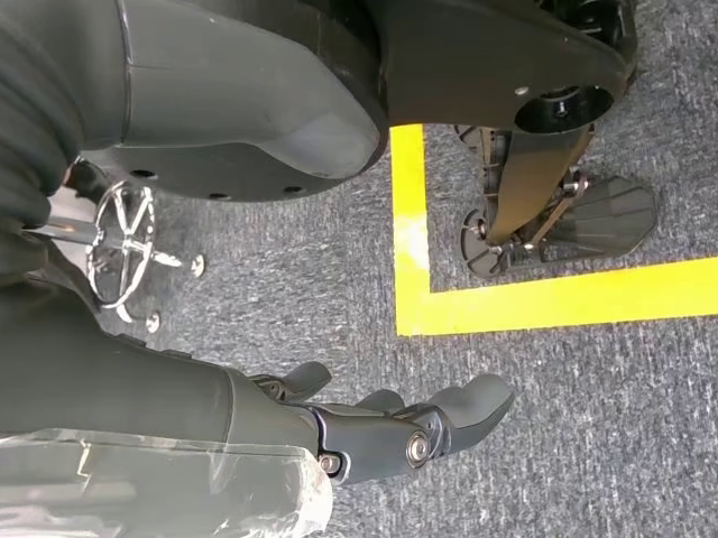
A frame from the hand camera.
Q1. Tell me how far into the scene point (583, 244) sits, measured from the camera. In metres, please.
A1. 0.720 m.

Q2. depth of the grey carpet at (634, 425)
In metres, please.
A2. 0.654 m.

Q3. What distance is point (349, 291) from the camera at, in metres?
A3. 1.032 m.

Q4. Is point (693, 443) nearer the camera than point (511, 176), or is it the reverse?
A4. Point (511, 176).

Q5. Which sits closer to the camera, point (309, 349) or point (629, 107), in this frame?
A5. Point (629, 107).

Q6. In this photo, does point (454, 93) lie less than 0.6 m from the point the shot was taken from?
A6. Yep.

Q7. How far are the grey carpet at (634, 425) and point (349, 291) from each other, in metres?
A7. 0.580 m.

